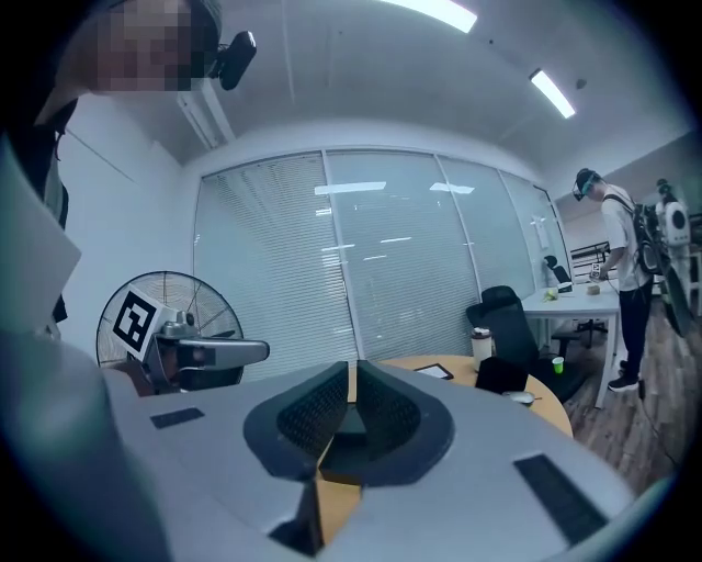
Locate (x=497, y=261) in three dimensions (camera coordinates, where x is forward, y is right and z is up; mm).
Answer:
(1304, 1414, 190)

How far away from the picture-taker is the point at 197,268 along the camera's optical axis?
0.926 metres

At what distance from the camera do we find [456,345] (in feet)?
3.742

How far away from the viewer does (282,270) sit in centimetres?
102.4

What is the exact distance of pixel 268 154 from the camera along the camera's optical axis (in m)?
1.079

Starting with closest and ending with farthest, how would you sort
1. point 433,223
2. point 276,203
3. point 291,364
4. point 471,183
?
point 291,364, point 276,203, point 433,223, point 471,183

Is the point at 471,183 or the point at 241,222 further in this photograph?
the point at 471,183

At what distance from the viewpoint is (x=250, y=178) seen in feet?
3.485

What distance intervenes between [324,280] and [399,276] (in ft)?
1.713

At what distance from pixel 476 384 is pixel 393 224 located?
108.5cm

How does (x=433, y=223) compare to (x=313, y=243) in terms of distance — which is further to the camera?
(x=433, y=223)

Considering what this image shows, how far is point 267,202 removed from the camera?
1.061 metres

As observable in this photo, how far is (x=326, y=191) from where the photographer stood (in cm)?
113.7

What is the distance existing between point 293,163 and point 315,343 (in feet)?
4.498

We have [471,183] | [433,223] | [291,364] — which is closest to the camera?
[291,364]

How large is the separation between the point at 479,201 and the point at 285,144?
1937 mm

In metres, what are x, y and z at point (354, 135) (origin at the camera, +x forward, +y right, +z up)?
(1.247, 0.027, 1.351)

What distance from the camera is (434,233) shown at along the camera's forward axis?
122.5 cm

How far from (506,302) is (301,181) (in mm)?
1856

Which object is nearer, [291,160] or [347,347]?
[347,347]

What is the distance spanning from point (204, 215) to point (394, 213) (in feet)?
4.816

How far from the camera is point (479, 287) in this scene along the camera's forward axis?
123.2cm

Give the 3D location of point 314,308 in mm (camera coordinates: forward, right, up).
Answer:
(1027, -238, -176)
